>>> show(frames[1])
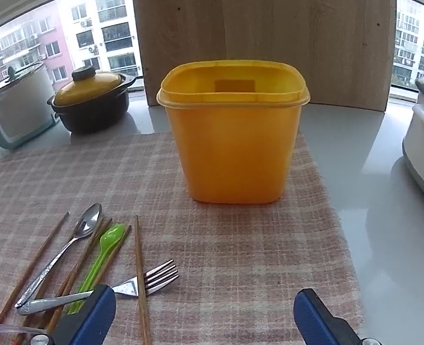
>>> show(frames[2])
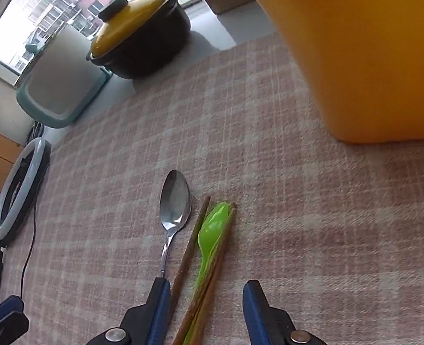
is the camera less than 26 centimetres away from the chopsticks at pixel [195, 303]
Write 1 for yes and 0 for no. 1
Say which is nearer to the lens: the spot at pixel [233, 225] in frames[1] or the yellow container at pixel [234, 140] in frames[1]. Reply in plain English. The yellow container at pixel [234, 140] in frames[1] is nearer the lens.
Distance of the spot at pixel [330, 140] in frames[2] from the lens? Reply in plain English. It's 18.1 centimetres away.
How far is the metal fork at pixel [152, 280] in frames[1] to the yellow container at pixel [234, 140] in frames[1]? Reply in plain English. 15.7 centimetres or so.
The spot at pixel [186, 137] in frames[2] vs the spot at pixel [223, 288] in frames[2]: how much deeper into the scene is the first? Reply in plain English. Approximately 9.4 centimetres.
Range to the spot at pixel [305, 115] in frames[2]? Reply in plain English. Roughly 20.2 centimetres from the viewpoint.
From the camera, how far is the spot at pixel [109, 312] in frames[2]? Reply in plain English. The spot at pixel [109, 312] in frames[2] sits about 21.1 centimetres away.
